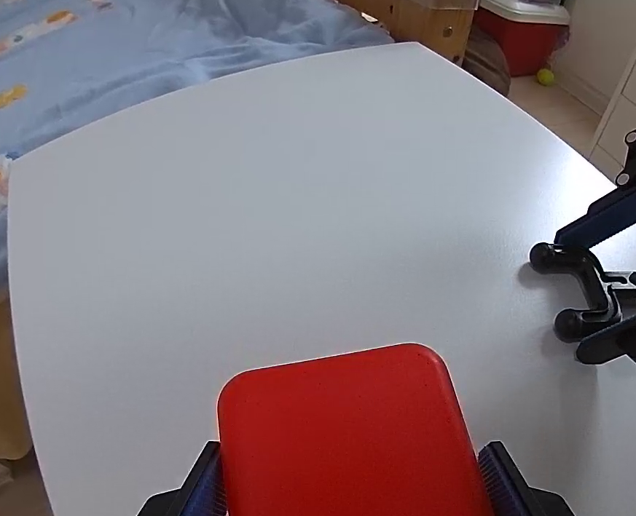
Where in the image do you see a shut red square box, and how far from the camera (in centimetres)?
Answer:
x=355, y=478, 9.2 centimeters
